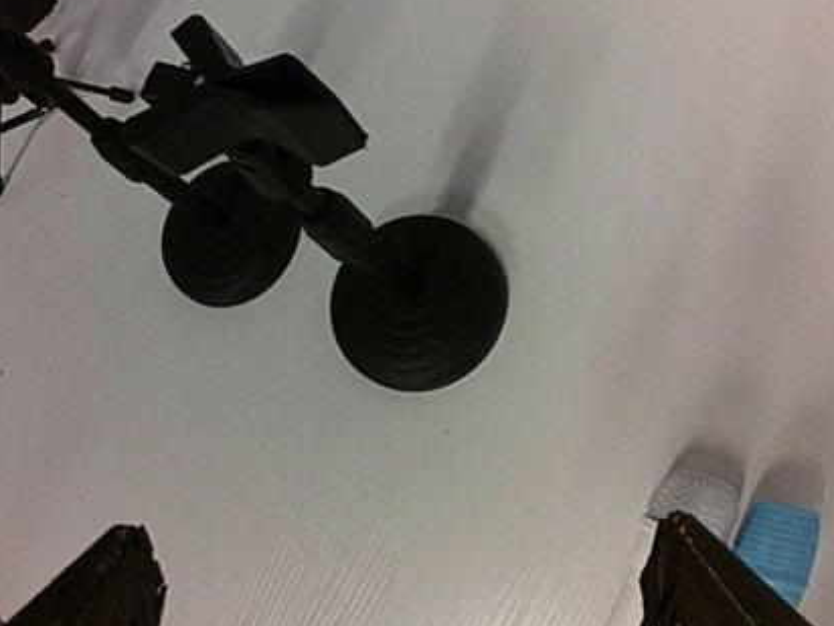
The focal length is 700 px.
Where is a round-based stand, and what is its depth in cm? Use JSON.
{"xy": [420, 337], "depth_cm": 40.2}
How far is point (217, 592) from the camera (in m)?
0.390
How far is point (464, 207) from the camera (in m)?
0.446
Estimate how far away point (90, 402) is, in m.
0.476
